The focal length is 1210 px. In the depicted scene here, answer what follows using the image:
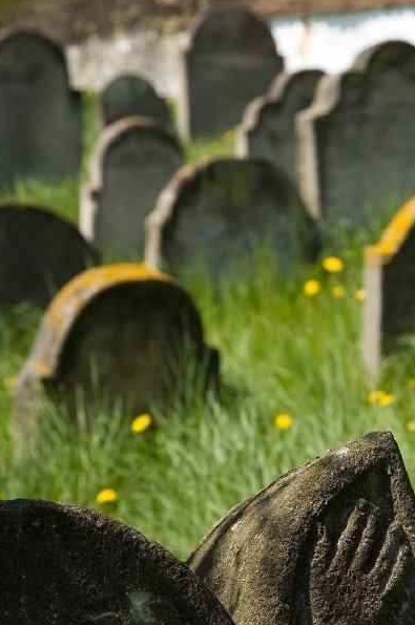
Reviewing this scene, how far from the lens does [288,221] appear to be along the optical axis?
6426 millimetres

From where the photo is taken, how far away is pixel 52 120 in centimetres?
1007

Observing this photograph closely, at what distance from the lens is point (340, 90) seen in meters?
6.72

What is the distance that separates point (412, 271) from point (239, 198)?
159 centimetres

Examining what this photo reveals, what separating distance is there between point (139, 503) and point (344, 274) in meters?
2.78

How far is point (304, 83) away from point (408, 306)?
14.2 ft

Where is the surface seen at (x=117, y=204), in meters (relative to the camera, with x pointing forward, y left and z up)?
(7.71, 0.57, 0.69)

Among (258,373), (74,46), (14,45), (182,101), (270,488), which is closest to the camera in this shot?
(270,488)

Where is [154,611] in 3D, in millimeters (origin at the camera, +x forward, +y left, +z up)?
(1353, 59, -338)

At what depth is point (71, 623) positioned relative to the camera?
1307 millimetres

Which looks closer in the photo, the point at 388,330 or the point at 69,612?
the point at 69,612

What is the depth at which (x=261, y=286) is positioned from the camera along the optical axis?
240 inches

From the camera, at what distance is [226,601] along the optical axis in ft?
4.90

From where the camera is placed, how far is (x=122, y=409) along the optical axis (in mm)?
4468

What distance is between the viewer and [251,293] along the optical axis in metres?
6.04

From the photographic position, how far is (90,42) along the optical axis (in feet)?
57.2

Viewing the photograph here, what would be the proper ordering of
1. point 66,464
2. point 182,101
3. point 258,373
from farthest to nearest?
point 182,101, point 258,373, point 66,464

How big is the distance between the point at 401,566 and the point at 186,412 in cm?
301

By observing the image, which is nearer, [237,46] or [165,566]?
[165,566]

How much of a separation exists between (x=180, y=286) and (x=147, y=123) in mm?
3692

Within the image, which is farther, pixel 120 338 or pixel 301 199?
pixel 301 199

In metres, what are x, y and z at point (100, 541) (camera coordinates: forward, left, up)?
(1.32, 0.12, -0.25)

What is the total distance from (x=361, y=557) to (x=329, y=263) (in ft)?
13.5
